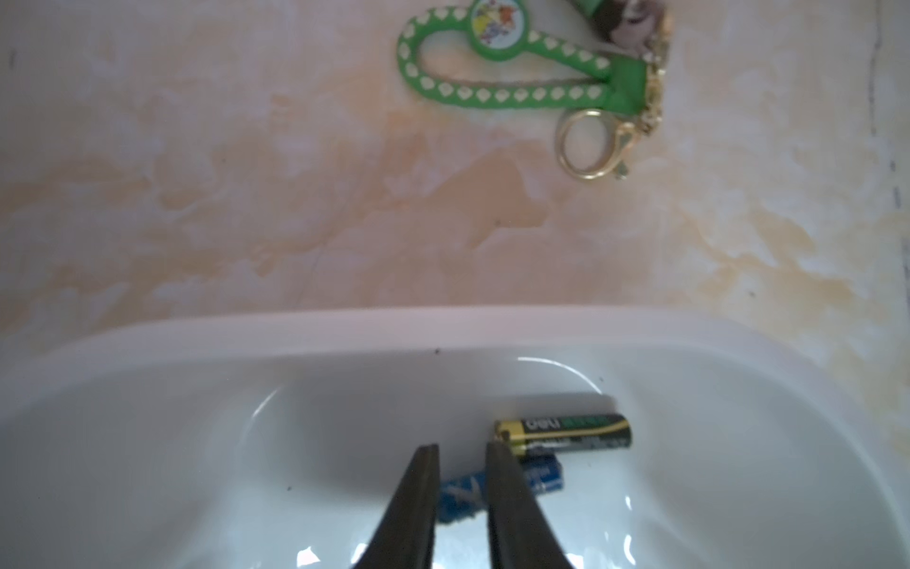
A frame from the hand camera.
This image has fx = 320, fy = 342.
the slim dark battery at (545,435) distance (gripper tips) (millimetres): 29
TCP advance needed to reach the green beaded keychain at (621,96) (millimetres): 66
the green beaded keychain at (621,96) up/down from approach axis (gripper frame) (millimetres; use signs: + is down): -92
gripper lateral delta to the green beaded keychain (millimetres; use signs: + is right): 57
